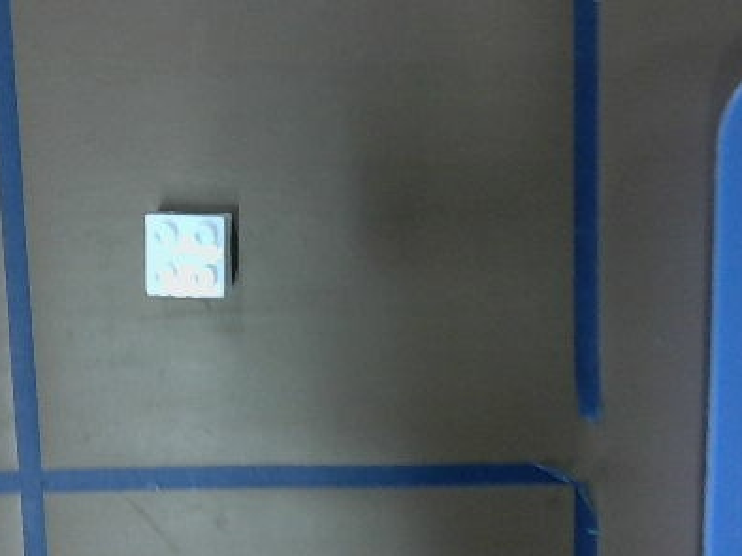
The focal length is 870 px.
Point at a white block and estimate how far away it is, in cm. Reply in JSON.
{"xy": [189, 262], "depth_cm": 35.1}
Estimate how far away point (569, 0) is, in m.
0.352
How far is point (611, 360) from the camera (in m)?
0.371
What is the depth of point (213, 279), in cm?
35.1
